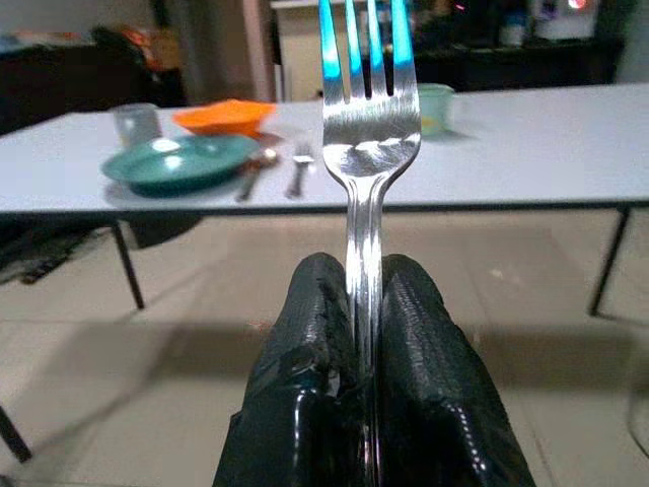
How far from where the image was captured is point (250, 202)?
503 mm

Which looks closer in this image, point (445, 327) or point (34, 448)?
point (445, 327)

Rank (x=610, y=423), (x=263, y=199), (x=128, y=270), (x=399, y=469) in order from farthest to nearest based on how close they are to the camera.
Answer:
(x=128, y=270) → (x=610, y=423) → (x=263, y=199) → (x=399, y=469)

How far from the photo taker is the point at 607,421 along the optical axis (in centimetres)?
91.5

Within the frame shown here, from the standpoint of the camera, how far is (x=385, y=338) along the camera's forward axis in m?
0.071

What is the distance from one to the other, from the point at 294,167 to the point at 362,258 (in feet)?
1.717

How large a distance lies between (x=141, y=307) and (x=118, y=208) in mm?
975

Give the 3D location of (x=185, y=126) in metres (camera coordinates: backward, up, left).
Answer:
(-0.668, 0.182, 0.227)

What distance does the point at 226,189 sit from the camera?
21.29 inches

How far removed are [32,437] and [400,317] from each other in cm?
121.8

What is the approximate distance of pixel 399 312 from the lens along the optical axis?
72 mm

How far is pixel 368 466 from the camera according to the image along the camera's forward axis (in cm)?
6.6

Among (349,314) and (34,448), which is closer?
(349,314)

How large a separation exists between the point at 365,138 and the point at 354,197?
2.1 centimetres

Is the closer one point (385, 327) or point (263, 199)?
point (385, 327)

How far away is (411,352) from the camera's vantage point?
6.6 centimetres

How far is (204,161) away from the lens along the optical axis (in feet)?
2.058

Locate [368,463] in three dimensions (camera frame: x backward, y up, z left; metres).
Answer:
(-0.066, -0.036, -0.007)

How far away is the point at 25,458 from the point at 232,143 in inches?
34.14

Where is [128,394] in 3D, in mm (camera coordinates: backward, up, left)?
(-1046, -396, 501)

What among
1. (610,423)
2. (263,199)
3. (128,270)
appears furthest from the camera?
(128,270)

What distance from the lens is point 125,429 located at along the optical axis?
95.4 cm
